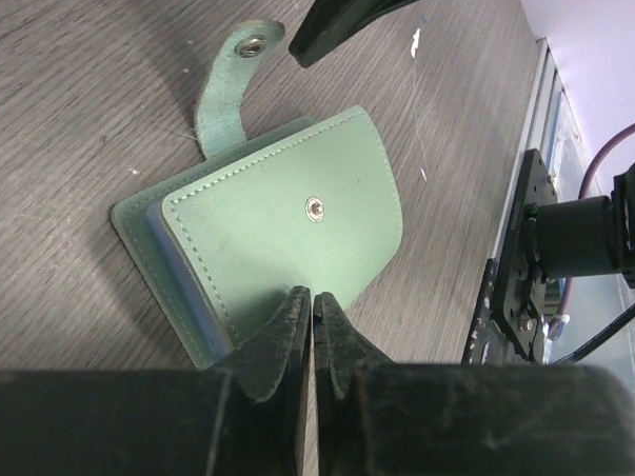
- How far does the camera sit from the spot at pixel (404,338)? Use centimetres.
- 24.0 cm
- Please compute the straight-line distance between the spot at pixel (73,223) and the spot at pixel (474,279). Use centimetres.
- 26.0 cm
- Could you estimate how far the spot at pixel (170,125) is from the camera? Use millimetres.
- 153 mm
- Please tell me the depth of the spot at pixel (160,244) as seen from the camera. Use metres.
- 0.134 m
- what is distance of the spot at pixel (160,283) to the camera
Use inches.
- 5.4 in
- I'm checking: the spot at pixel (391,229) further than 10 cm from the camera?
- yes
